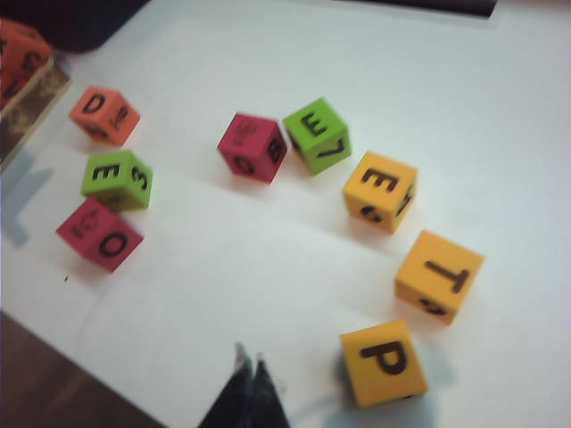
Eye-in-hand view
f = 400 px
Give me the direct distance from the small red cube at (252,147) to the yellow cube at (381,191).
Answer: 5.5 inches
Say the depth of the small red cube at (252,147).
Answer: 16.3 inches
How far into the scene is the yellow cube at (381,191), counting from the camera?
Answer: 14.1 inches
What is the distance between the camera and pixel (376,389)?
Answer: 11.2 inches
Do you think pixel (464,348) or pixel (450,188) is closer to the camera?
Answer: pixel (464,348)
